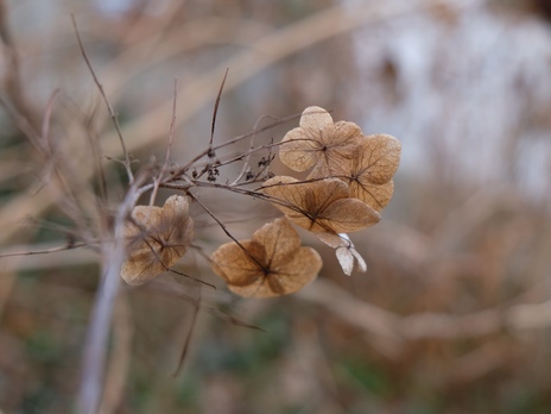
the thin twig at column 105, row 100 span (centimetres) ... 5
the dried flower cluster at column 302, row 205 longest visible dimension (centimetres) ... 8
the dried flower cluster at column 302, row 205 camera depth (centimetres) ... 30
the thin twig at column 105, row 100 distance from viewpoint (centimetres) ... 30
